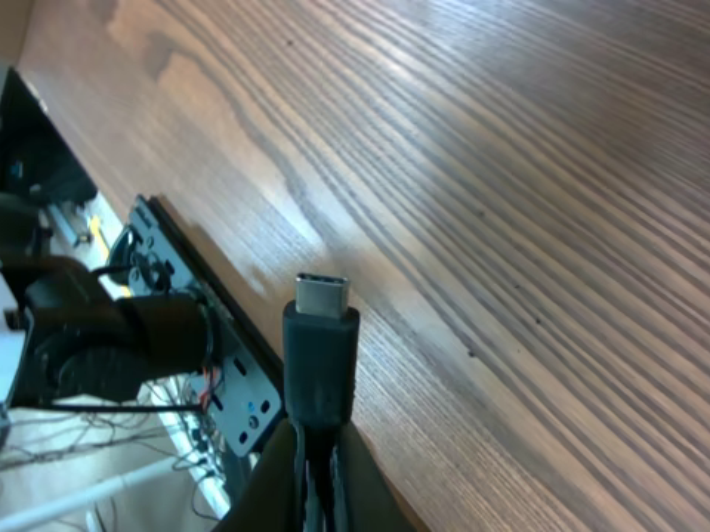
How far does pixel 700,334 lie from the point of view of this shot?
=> Around 0.214 m.
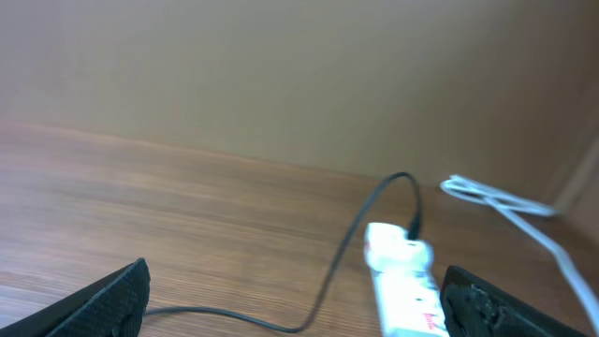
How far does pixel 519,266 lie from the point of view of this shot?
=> Around 0.427 m.
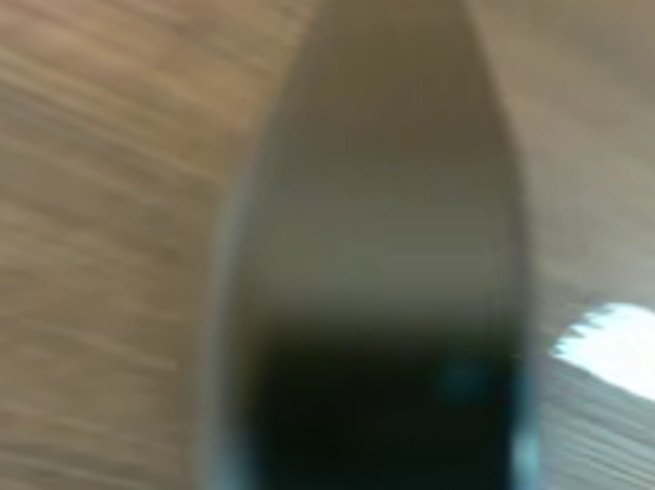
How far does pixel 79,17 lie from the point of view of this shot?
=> Around 0.167 m.
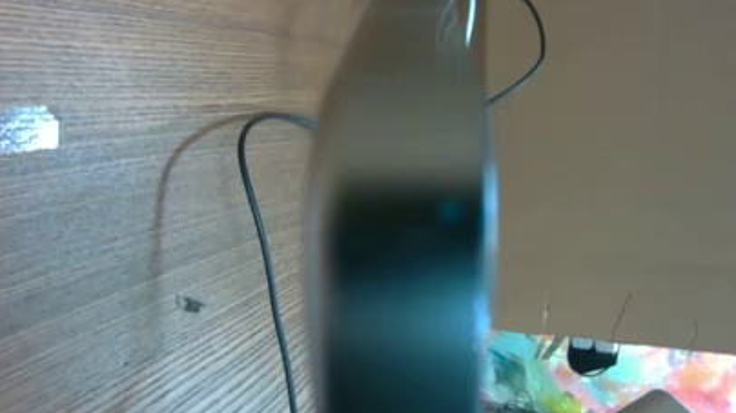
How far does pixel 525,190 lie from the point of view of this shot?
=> Around 0.918 m.
